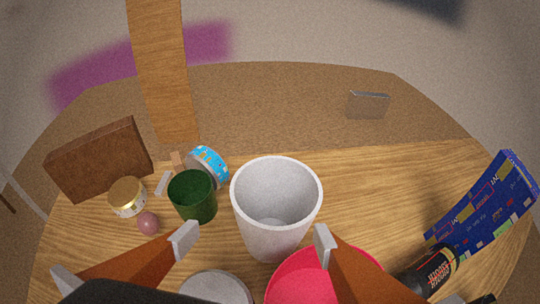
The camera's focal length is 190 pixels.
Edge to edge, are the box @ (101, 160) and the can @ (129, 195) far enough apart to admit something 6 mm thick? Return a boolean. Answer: true
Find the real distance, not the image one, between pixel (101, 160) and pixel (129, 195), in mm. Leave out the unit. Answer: 97
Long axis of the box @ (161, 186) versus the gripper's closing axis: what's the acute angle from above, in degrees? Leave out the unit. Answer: 88
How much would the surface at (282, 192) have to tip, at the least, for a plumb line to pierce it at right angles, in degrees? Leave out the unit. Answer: 87
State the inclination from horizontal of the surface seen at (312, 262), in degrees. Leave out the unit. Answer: 89
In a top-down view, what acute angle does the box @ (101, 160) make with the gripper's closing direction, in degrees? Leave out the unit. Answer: 33
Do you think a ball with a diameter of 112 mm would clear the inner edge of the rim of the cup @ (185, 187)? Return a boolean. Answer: false
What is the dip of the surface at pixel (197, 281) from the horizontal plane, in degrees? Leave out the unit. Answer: 0
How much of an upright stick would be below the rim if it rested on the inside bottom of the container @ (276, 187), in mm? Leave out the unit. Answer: 134
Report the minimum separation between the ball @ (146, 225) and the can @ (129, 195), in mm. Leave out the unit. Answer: 29
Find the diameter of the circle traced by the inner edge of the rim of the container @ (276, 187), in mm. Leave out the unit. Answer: 89
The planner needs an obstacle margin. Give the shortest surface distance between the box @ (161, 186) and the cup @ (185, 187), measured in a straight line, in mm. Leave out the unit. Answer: 43
